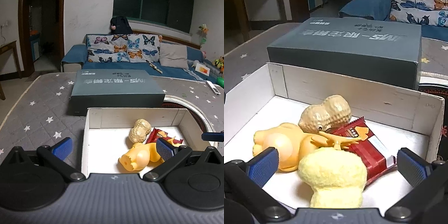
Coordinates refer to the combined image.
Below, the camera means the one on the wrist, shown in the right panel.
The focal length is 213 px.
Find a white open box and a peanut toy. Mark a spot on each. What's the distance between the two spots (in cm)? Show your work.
White open box: pixel (280, 84), depth ≈ 34.1 cm
Peanut toy: pixel (327, 112), depth ≈ 26.8 cm
Offset in the image plane ≈ 9.1 cm
Depth offset = 34.1 - 26.8 = 7.3 cm
Total distance = sqrt(offset in the image plane^2 + depth offset^2) = sqrt(9.1^2 + 7.3^2) = 11.7 cm
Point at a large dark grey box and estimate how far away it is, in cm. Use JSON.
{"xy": [351, 47], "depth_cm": 34.3}
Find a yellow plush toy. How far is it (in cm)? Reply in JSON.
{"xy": [333, 177], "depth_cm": 16.9}
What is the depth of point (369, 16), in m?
1.29
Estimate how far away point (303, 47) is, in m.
0.36
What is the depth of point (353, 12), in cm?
130.6
